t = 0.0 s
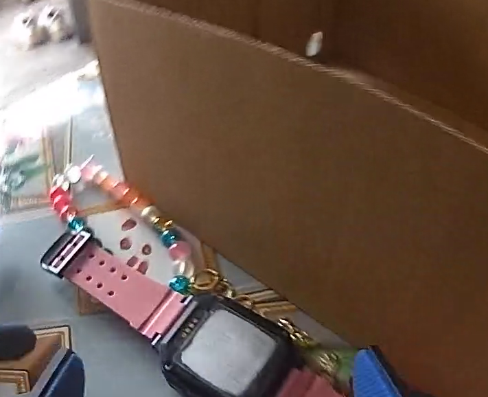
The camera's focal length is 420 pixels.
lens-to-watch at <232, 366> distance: 0.13 m
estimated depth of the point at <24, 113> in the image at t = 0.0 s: 0.26 m
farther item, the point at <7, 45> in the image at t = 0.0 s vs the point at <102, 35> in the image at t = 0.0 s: the point at <7, 45> in the image at t = 0.0 s
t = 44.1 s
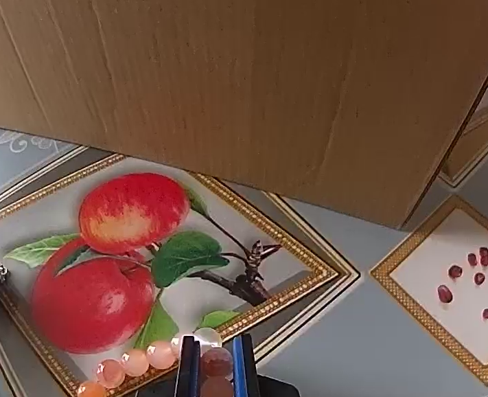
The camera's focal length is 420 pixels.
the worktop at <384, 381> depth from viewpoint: 0.13 m
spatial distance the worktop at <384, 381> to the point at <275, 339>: 0.04 m
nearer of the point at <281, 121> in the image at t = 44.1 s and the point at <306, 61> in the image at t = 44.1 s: the point at <306, 61> in the image at t = 44.1 s
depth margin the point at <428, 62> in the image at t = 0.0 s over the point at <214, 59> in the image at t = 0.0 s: 0.15 m
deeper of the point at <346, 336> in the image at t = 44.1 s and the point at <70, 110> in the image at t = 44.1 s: the point at <70, 110> in the image at t = 44.1 s
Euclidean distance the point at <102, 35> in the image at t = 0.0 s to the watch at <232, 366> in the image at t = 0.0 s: 0.13 m
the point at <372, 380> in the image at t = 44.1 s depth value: 0.13 m
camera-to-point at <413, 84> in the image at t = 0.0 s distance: 0.28 m
